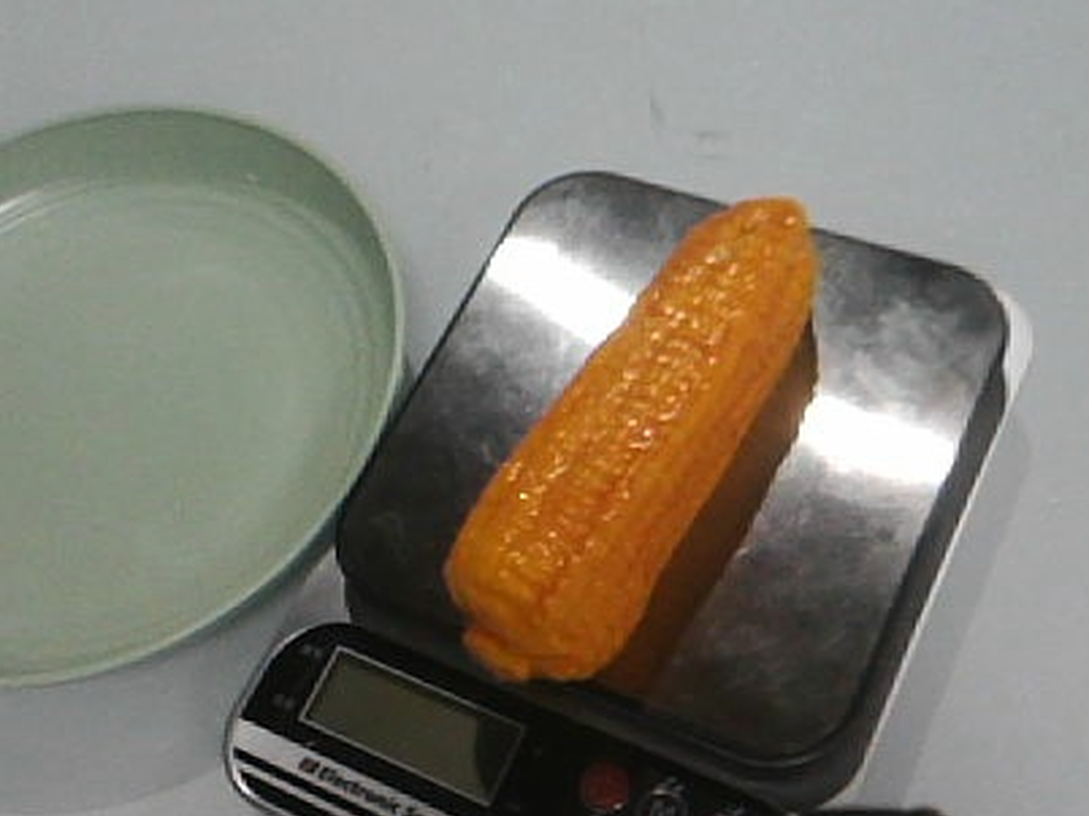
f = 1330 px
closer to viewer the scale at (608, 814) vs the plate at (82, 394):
the scale
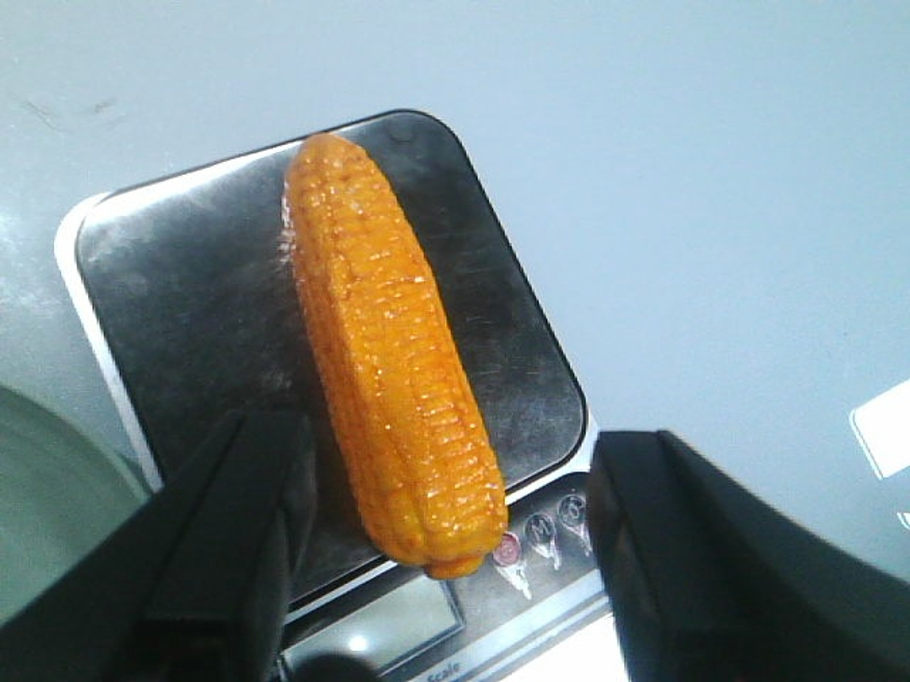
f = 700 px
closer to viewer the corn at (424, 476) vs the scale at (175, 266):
the corn
